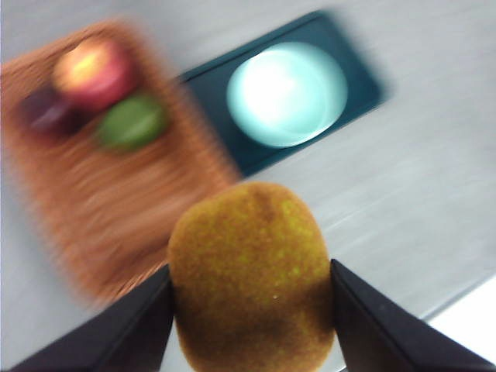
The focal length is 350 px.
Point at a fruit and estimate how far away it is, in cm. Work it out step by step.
Location: (249, 281)
Edge pixels: (173, 285), (329, 273)
Apparent size = √((329 - 173)² + (285 - 273)²) = 156 px
Actual size ≈ 4.8 cm
Distance = focal length × actual size / apparent size = 350 × 4.8 / 156 = 10.8 cm
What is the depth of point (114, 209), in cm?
41.9
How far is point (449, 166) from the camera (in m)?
0.469
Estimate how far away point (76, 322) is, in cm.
40.0
